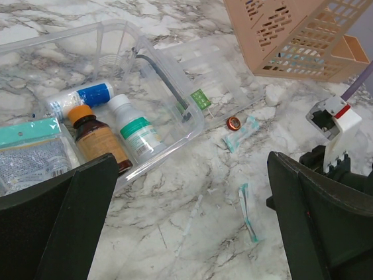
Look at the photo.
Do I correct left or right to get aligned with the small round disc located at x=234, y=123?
Right.
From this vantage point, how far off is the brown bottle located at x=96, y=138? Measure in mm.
305 mm.
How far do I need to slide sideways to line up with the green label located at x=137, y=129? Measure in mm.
Left: 77 mm.
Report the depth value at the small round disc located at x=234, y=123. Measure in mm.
465 mm.
